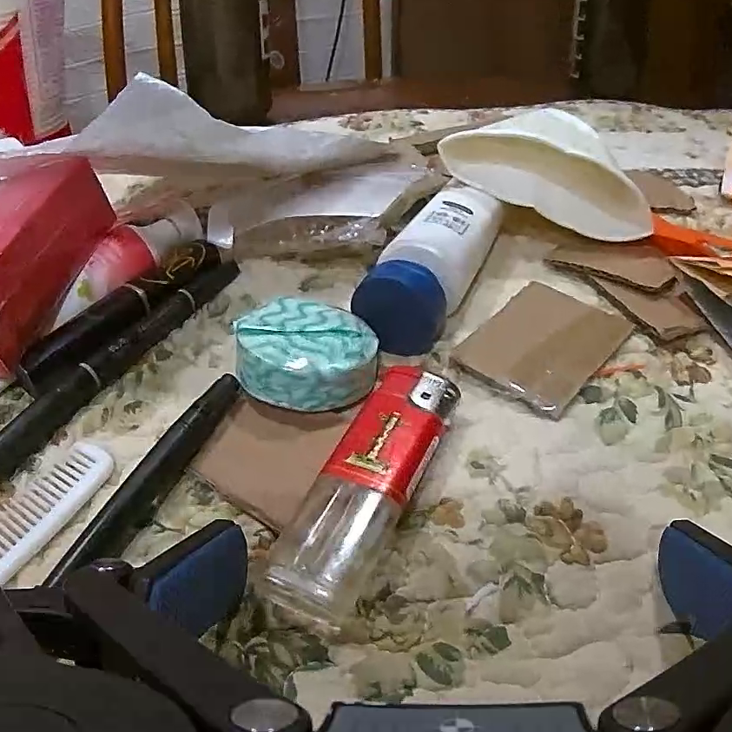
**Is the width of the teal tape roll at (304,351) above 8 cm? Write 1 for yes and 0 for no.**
0

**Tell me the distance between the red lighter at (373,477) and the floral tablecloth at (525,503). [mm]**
It comes to 42 mm.

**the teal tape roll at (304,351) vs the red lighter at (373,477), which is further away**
The teal tape roll is further.

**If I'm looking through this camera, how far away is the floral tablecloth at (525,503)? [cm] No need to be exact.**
17 cm.

